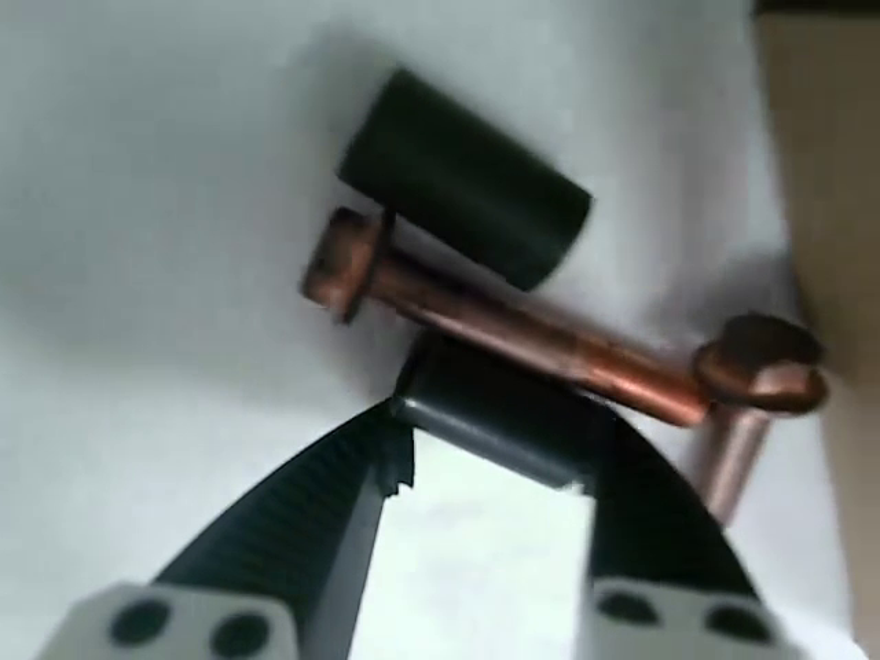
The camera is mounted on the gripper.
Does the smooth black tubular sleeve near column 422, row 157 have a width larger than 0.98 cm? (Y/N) Y
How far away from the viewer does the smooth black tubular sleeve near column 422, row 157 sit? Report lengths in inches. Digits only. 3.9
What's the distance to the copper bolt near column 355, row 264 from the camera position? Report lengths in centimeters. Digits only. 10.8
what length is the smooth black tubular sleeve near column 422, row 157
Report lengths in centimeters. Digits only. 3.9
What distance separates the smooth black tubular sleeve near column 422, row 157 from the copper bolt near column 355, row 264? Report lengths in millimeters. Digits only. 22
